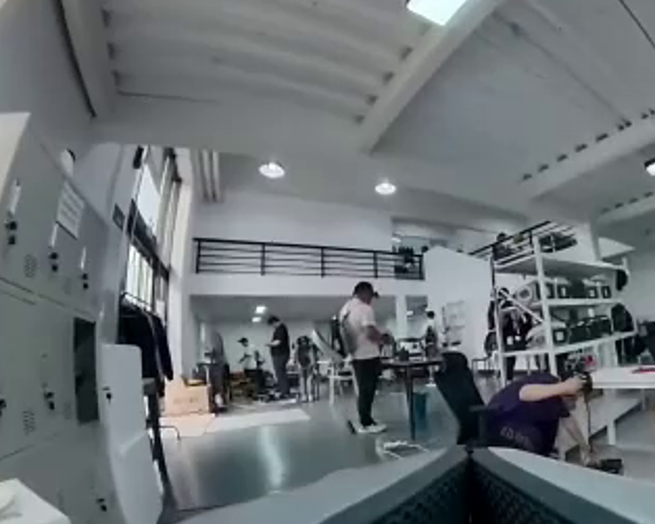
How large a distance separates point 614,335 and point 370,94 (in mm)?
3404

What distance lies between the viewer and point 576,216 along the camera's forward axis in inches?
126.33

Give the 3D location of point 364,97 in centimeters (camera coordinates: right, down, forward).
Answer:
(18.9, -114.3, 213.2)

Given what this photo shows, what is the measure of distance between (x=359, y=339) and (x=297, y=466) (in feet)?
4.232

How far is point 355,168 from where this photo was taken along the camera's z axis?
2.513 metres

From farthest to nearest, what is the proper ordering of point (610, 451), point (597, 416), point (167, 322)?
point (167, 322) > point (597, 416) > point (610, 451)

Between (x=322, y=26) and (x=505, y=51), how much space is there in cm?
106.2

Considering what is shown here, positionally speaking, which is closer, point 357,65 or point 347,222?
point 357,65

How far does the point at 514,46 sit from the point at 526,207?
2.050m

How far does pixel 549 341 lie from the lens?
1.954 m

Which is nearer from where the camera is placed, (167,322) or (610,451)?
(610,451)

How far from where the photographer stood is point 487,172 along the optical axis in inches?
111.65

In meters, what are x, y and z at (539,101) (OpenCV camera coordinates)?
(1.409, -1.244, 1.824)

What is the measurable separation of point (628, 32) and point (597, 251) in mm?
3123

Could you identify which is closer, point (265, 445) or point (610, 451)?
point (610, 451)

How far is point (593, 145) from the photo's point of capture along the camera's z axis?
2.087 meters

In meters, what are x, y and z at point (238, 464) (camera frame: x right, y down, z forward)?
(-0.876, 1.674, 2.555)

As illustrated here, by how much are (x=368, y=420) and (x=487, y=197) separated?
8.713ft

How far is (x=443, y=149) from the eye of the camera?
258.4cm

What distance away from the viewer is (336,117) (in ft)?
7.737

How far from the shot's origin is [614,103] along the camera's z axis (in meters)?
1.590

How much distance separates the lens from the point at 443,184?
2.703m

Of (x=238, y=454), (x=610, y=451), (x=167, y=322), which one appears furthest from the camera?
(x=167, y=322)
